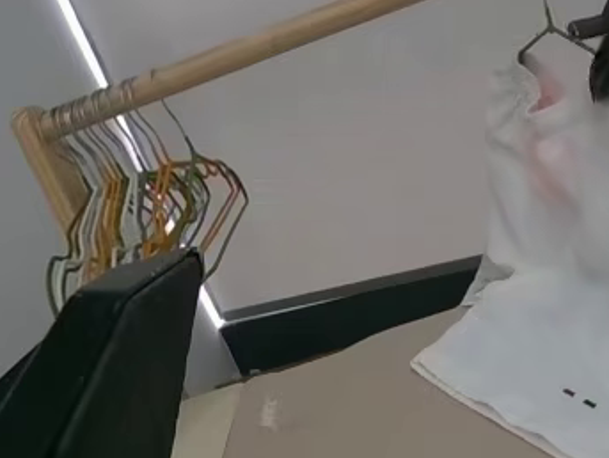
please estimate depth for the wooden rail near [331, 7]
70.3 centimeters
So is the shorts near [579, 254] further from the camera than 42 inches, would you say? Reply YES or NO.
NO
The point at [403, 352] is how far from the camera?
66.2 centimeters
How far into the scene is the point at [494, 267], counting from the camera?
72.6 centimeters
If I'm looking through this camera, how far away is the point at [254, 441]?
63.1 centimeters
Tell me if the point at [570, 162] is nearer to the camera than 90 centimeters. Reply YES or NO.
YES
